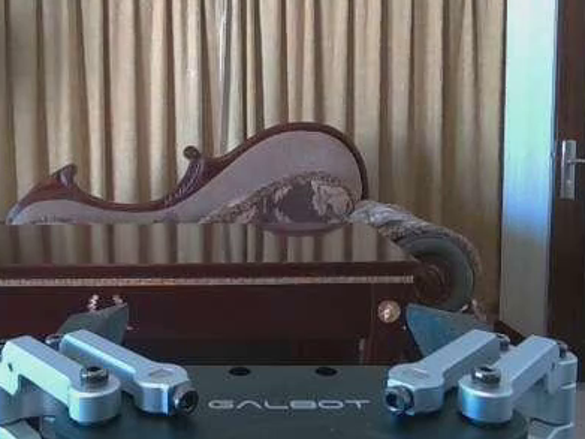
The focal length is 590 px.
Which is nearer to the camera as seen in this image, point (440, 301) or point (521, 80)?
point (440, 301)

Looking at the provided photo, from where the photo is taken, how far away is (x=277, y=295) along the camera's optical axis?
1.126 m

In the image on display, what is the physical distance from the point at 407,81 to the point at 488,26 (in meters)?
0.539

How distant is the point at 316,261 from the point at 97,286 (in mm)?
418

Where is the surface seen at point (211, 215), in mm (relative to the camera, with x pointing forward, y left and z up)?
(2483, 346, 22)

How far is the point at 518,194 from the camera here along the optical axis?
9.344ft

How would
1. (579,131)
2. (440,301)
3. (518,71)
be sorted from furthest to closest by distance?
1. (518,71)
2. (579,131)
3. (440,301)

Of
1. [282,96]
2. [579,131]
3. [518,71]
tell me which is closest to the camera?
[579,131]

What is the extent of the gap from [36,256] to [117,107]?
2.136m

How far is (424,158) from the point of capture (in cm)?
336.0

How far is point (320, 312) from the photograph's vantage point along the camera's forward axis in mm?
1143

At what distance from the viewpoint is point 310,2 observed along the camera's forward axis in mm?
3176

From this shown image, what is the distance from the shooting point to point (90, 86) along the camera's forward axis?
3.074 metres

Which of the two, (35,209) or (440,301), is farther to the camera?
(35,209)

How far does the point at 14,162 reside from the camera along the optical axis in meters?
3.111

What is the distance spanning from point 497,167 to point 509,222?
1.670 feet

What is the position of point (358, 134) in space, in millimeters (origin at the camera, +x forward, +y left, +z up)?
(3307, -364, 483)

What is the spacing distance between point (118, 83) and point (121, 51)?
170 millimetres

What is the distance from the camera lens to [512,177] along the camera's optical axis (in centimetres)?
287.4

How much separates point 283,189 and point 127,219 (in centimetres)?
71.3

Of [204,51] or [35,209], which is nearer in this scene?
[35,209]

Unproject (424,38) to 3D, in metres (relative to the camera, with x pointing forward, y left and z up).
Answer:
(3.277, -0.730, 1.014)

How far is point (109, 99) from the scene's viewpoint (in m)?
3.121
